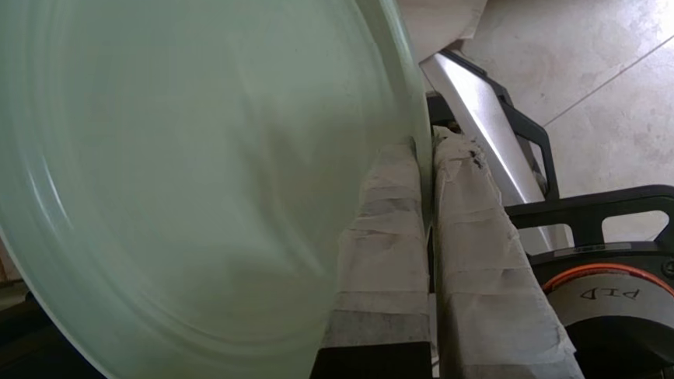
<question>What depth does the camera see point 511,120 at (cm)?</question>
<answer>Somewhere near 87.8 cm.</answer>
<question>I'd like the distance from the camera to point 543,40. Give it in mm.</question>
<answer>Roughly 1020 mm from the viewpoint.</answer>
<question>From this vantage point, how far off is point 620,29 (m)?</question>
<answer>It's about 0.955 m away.</answer>
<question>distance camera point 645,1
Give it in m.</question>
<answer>It's 0.925 m away.</answer>
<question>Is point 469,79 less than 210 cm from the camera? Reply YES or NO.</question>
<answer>YES</answer>
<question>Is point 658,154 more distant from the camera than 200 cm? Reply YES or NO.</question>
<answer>NO</answer>
